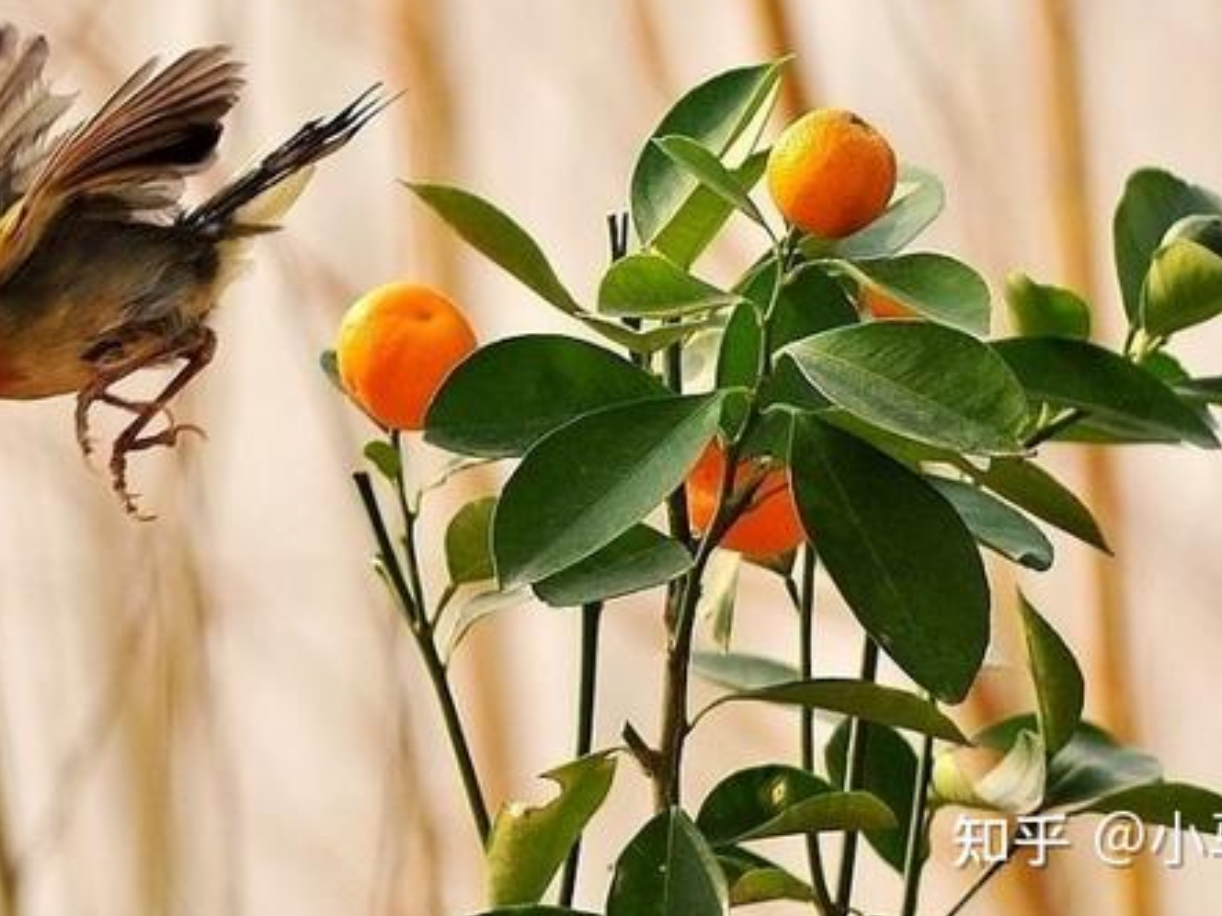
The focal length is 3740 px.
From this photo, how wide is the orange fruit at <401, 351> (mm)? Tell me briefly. The width across the orange fruit at <401, 351> works out to 33 millimetres.
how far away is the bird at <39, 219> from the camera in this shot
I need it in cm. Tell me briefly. Along the camera's viewing axis, the bird at <39, 219> is 81.4 centimetres out.
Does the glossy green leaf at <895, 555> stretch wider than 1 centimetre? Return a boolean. true
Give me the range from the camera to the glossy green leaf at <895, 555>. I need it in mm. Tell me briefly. The glossy green leaf at <895, 555> appears at a camera distance of 806 millimetres.
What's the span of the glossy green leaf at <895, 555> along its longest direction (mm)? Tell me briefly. Judging from the image, the glossy green leaf at <895, 555> is about 67 millimetres long.
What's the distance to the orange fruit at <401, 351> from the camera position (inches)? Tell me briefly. From the lens, the orange fruit at <401, 351> is about 33.9 inches away.
